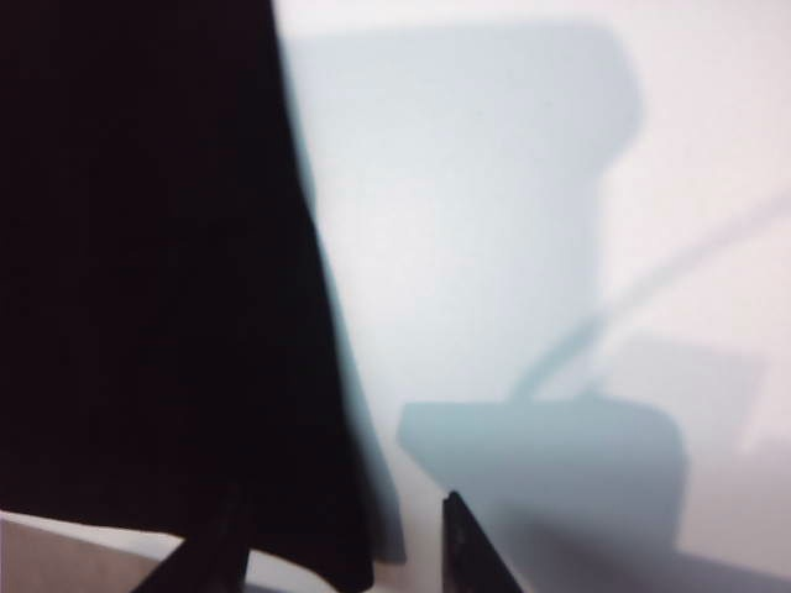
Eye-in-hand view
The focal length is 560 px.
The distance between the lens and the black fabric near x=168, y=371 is 15.3 centimetres.
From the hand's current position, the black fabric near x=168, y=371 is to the left.
